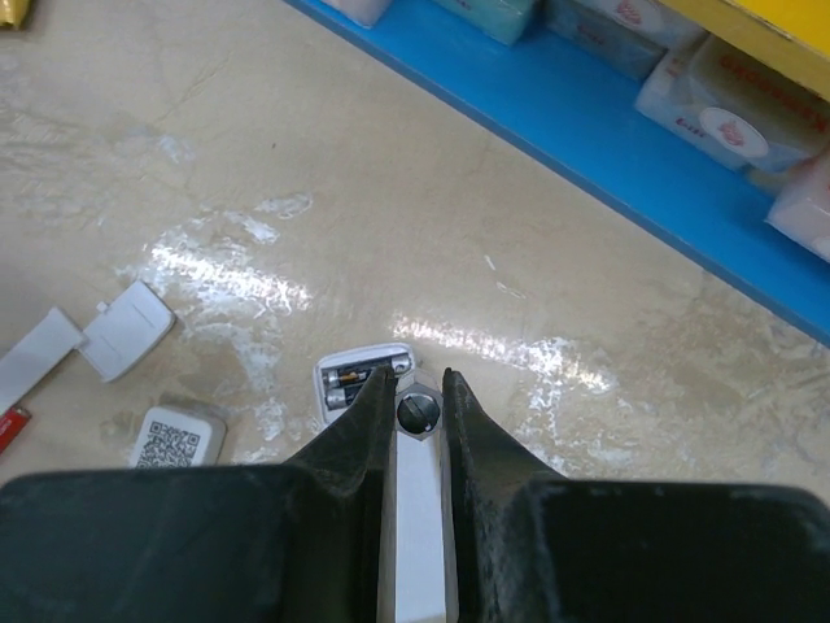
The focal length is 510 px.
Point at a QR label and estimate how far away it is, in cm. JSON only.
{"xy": [171, 447], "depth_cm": 24.7}
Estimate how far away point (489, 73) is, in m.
0.284
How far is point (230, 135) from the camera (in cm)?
29.1
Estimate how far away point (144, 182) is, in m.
0.287
